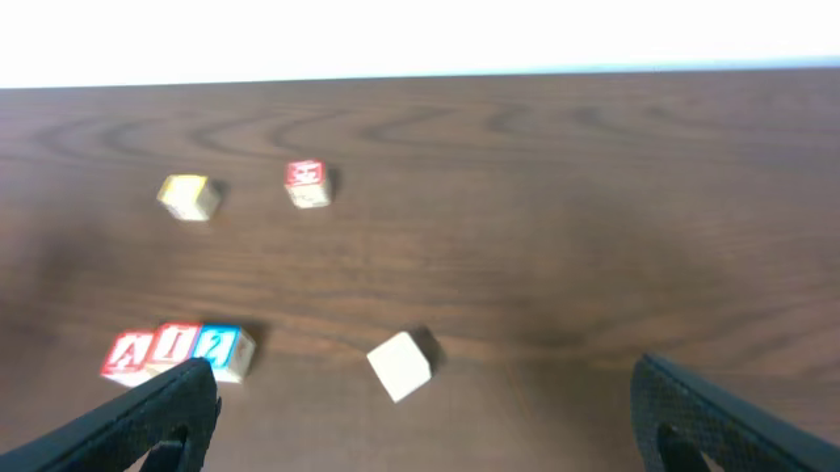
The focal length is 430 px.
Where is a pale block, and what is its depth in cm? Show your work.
Pixel: (400, 365)
Opposite edges: (379, 379), (421, 351)
Apparent span = sqrt((421 - 379)**2 + (379 - 351)**2) = 50 px
Actual span ~ 3.3 cm
Distance = focal length * actual span / apparent span = 430 * 3.3 / 50 = 28.4 cm
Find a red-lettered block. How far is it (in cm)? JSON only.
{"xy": [124, 369], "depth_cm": 29.1}
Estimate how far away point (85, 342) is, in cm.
33.8
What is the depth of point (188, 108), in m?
0.510
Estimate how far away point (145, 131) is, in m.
0.489
